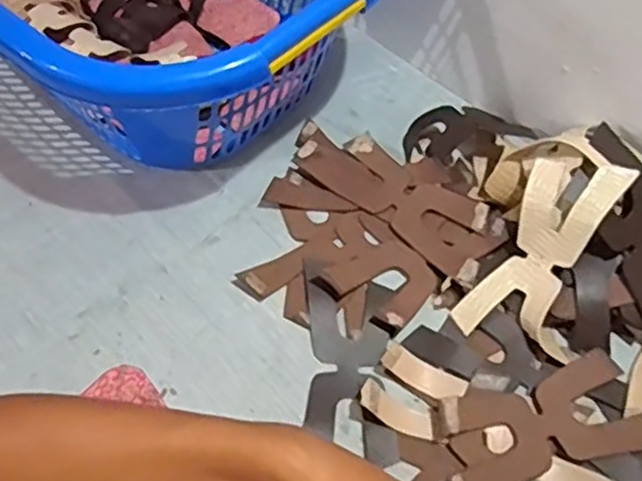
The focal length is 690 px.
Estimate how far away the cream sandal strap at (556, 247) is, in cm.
63.8
